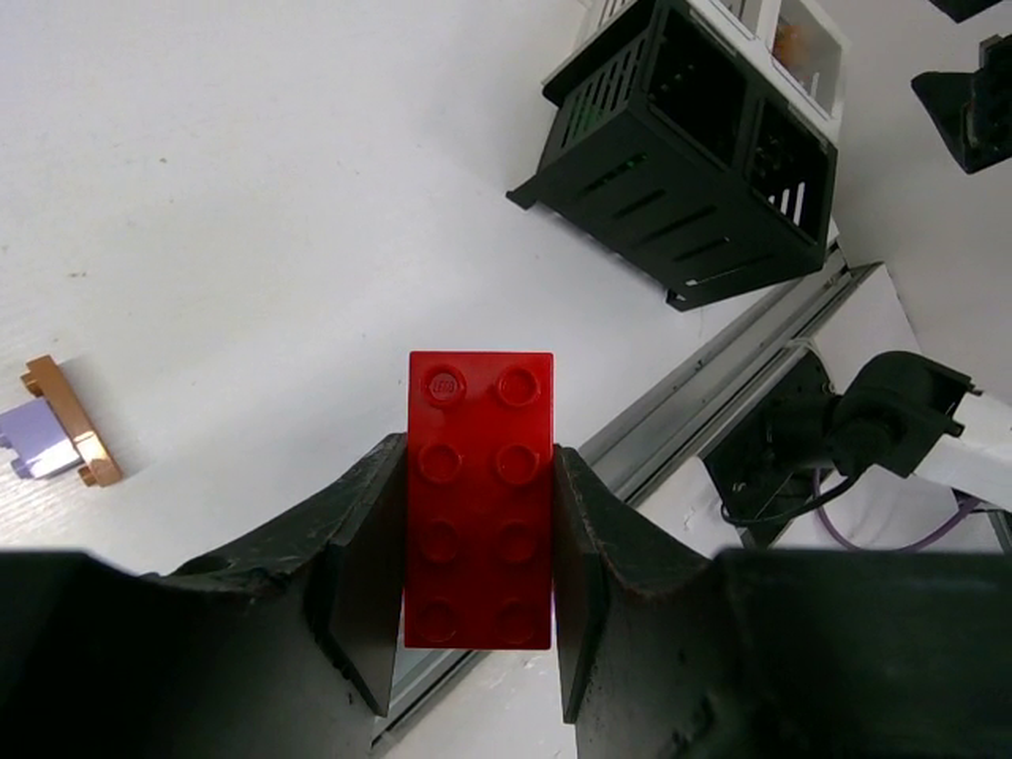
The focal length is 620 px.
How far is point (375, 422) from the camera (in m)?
0.379
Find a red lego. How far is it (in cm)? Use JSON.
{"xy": [479, 407], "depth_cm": 13.3}
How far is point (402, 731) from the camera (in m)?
0.363
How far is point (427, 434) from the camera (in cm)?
13.3
